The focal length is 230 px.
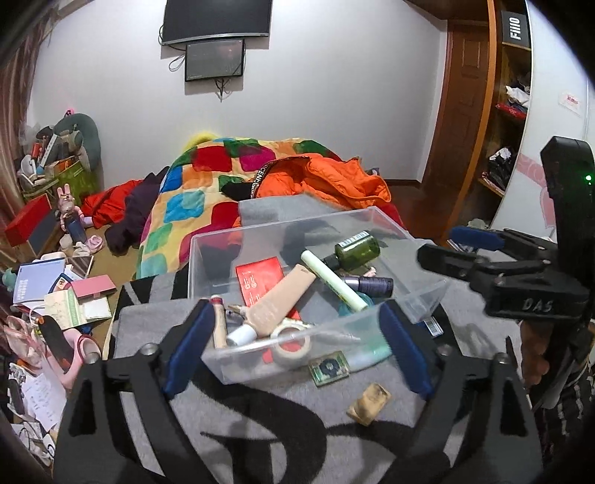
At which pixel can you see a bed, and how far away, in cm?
[178,208], 60.4 cm

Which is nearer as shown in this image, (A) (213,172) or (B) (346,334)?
(B) (346,334)

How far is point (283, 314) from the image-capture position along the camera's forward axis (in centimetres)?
22.5

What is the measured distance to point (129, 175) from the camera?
1392mm

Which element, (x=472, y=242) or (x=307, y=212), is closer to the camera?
(x=472, y=242)

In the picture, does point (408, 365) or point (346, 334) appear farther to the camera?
point (346, 334)

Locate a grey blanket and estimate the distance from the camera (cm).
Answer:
(261, 417), 15.3 cm

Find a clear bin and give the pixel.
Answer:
(208, 257)

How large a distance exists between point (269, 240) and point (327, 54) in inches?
68.83

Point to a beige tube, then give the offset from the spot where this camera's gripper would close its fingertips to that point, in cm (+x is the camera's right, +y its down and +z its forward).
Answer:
(279, 305), offset (-1.9, 3.3, 9.9)

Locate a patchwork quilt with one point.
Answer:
(194, 186)

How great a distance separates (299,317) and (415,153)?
2.478 meters

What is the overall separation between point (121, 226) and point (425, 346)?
0.939m

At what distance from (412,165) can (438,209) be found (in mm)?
583

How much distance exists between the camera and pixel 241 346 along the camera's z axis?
145 millimetres

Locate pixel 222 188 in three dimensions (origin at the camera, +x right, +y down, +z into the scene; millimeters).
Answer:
(-238, -163, 681)

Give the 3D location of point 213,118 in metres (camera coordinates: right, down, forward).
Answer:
(-0.611, -0.875, 1.401)

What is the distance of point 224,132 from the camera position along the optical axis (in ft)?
4.898

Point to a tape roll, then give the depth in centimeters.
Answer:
(292, 343), 15.8 centimeters

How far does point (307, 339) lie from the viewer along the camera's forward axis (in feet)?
0.527

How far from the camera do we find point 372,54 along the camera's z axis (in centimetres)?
134.1

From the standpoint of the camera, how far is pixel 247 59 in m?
1.192

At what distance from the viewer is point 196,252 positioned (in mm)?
234
